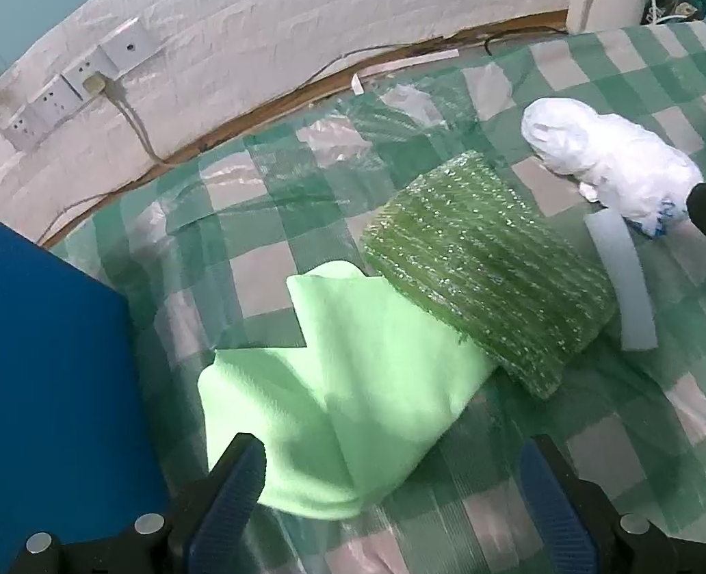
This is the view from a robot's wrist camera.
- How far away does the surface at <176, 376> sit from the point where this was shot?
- Its depth is about 0.189 m.
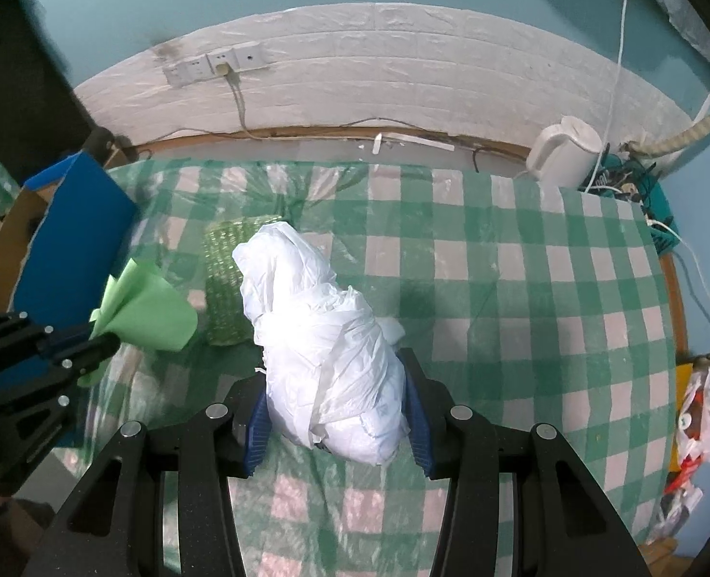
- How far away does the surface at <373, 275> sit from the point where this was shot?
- Its depth is about 0.244 m.
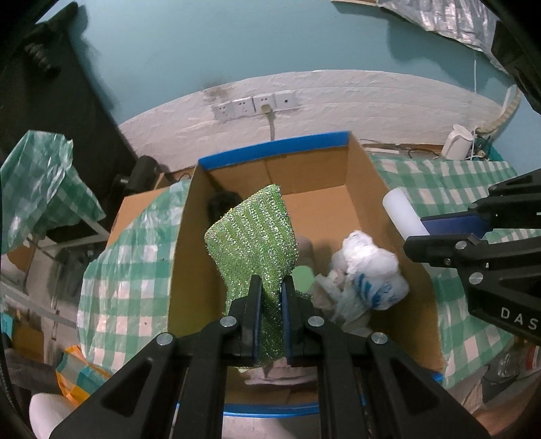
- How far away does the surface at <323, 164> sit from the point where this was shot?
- Its depth is about 0.297 m.
